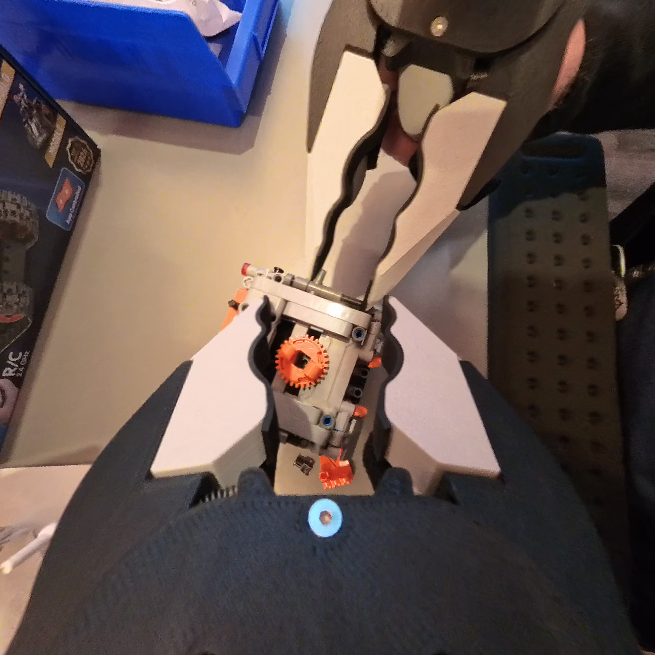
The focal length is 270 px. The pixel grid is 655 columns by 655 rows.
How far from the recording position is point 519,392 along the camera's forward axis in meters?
0.224

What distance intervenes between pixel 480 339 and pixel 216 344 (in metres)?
0.234

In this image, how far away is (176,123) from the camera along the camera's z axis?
0.966 ft

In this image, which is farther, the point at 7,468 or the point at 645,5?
the point at 7,468

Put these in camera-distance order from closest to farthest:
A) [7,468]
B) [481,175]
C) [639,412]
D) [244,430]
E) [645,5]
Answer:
[244,430], [481,175], [645,5], [639,412], [7,468]

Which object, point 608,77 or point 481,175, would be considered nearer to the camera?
point 481,175

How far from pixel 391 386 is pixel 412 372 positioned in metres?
0.010

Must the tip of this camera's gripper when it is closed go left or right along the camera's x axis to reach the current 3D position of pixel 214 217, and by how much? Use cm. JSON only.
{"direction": "left", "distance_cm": 11.4}

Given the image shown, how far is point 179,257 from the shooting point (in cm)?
27.1

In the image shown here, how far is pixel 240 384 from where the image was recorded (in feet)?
0.268

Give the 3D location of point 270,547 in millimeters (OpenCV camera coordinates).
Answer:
(-10, 36, 45)

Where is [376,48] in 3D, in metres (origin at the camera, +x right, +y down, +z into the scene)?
(0.021, -0.119, 0.117)

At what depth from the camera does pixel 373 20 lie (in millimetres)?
112

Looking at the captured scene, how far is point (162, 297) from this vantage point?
265 mm

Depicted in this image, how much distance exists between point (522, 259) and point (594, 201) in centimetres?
8.7

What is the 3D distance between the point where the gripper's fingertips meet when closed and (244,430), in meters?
0.095

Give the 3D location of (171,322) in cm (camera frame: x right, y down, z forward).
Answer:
(-14.8, -0.4, 26.1)

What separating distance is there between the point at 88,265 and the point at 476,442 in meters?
0.353

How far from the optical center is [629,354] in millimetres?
215

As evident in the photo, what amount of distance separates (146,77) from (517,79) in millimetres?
305

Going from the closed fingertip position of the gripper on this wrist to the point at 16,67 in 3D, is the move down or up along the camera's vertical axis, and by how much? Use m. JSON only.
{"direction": "up", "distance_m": 0.183}

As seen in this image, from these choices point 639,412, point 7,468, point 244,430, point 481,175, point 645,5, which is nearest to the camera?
point 244,430

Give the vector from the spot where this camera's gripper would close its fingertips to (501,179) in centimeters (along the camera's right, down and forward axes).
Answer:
(15.6, -11.7, 9.4)

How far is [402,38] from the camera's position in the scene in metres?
0.111

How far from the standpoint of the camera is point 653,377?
192mm

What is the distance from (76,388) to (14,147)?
202 mm

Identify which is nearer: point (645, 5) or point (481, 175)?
point (481, 175)
